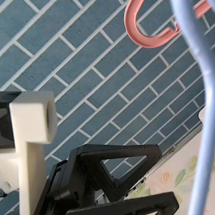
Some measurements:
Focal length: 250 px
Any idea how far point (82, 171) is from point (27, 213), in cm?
4.7 centimeters.
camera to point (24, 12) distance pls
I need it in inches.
18.6 inches.
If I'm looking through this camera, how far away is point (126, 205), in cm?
17.0 centimeters.
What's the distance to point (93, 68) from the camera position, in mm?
545 millimeters.
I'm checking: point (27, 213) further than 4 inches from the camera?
Yes.
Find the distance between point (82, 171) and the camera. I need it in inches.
8.6 inches.
